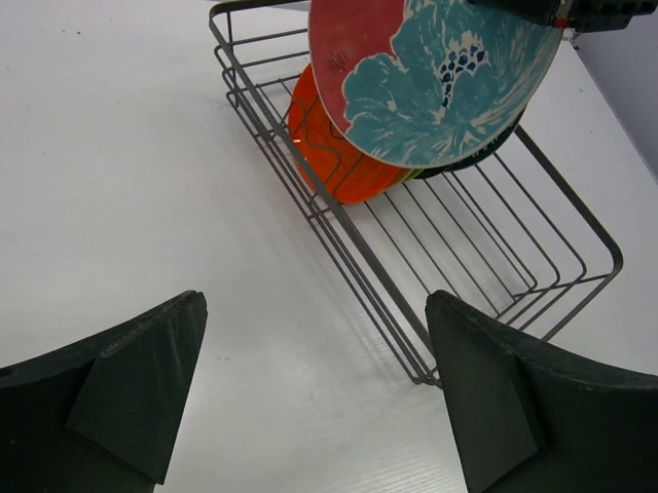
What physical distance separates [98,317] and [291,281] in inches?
6.60

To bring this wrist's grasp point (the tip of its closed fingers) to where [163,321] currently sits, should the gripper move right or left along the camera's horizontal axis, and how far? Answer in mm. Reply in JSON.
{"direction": "left", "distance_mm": 42}

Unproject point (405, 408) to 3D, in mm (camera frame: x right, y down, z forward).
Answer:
(69, 147, 377)

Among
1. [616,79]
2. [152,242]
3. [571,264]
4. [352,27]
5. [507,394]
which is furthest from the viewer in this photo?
[616,79]

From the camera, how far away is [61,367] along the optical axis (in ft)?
0.254

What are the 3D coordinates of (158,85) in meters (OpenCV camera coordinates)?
(-0.190, -0.183, 0.439)

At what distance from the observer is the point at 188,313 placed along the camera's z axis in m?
0.132

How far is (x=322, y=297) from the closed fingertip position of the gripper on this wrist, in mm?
248

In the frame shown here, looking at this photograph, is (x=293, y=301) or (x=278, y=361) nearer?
(x=278, y=361)

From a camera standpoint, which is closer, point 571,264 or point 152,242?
point 152,242

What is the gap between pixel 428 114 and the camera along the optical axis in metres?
0.320

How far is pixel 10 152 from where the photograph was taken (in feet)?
1.178

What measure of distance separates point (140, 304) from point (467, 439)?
307mm

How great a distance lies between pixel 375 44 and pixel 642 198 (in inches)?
22.16

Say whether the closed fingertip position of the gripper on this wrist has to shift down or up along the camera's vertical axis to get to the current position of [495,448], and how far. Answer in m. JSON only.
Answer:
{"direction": "down", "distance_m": 0.028}

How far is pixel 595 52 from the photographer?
2.632ft

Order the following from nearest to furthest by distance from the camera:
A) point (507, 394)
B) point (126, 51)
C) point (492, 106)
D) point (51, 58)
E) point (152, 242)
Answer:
point (507, 394) < point (492, 106) < point (152, 242) < point (51, 58) < point (126, 51)

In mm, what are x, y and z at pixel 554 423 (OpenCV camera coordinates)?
(37, 28, 66)

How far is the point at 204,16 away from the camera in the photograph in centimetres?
50.3

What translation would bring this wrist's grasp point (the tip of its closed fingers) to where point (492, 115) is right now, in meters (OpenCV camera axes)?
(0.120, -0.114, 0.135)

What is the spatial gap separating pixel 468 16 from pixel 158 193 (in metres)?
0.303

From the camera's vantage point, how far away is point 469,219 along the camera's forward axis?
1.632ft

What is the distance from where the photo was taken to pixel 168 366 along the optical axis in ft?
0.382

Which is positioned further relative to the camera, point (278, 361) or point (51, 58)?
point (51, 58)

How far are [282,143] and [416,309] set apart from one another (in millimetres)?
237

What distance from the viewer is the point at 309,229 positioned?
42.2cm

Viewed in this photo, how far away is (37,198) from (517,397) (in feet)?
1.340
